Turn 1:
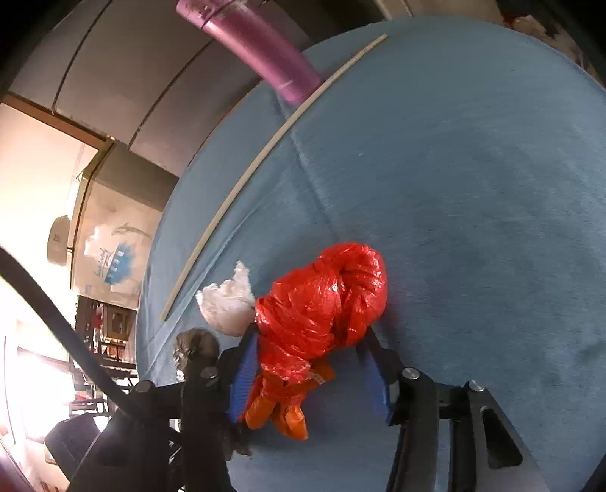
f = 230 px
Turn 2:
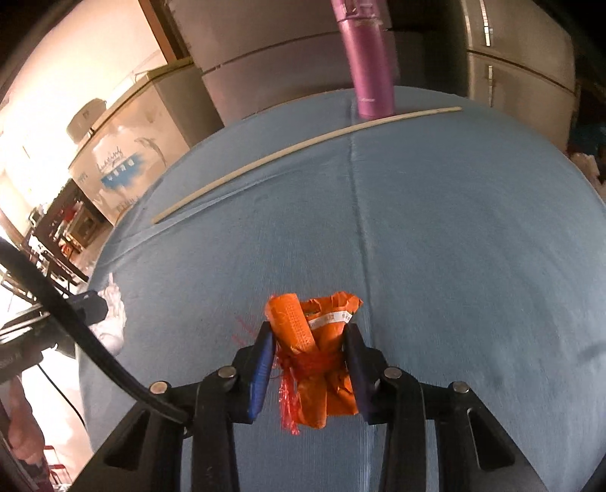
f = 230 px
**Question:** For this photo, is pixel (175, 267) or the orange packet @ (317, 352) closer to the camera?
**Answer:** the orange packet @ (317, 352)

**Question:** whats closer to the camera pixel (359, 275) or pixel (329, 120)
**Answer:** pixel (359, 275)

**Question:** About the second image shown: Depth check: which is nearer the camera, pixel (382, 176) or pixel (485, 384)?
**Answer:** pixel (485, 384)

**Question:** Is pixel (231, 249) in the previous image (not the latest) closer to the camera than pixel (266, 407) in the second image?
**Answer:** no

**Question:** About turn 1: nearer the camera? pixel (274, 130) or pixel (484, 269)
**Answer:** pixel (484, 269)

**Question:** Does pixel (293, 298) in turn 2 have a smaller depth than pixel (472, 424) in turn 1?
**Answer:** no

